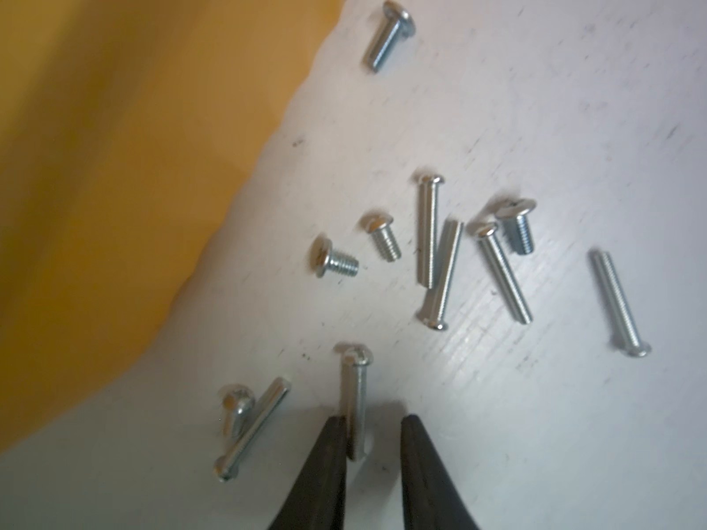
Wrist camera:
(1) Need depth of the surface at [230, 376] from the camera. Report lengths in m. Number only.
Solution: 0.099
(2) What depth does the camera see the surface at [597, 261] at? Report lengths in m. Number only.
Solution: 0.091
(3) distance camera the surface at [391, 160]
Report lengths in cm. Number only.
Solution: 9.3
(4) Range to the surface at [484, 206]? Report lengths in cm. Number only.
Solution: 9.3
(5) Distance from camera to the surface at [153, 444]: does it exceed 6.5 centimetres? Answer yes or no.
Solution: Yes.
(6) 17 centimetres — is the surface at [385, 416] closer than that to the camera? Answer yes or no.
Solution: Yes.
